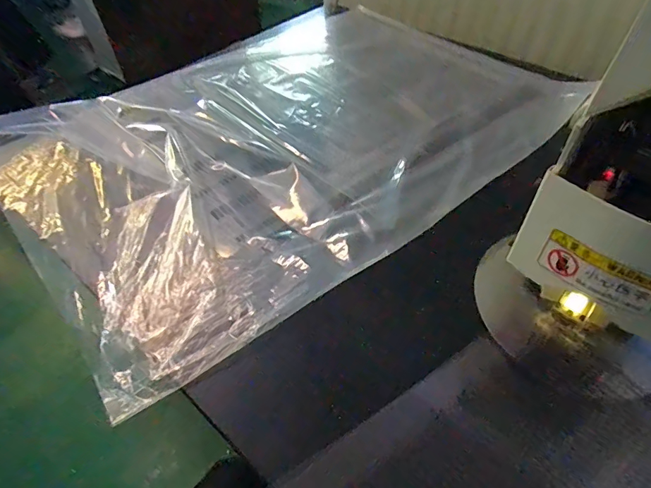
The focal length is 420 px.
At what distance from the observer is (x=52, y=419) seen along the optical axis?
13.01 inches

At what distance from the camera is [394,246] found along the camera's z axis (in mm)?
422

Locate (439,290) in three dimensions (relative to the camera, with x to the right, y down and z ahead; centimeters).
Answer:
(10.7, 4.3, 38.7)

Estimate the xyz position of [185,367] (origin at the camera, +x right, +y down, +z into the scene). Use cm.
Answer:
(-11.5, 10.2, 34.1)

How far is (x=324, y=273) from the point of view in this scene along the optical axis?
0.401 m

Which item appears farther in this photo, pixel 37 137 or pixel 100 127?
pixel 100 127

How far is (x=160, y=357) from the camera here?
34.4 centimetres

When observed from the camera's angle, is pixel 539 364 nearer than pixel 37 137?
Yes

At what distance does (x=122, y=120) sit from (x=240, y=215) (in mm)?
288

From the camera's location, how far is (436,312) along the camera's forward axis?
372mm

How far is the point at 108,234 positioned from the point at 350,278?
0.265 metres

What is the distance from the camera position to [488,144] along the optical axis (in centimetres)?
53.9

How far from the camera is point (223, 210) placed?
47.3 cm

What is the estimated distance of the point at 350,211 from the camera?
18.08 inches

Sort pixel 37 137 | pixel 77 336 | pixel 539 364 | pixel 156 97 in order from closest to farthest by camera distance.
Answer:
pixel 539 364
pixel 77 336
pixel 37 137
pixel 156 97

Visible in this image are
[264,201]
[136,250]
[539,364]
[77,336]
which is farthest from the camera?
[264,201]

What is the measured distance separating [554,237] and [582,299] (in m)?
0.123

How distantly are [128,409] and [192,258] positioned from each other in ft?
0.473

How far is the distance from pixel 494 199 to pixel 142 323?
14.76 inches

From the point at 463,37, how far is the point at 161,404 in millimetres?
923

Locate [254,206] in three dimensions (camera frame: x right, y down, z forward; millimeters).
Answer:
(-80, -42, 477)

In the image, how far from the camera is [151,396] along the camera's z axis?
1.075 feet

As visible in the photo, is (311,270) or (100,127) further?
(100,127)
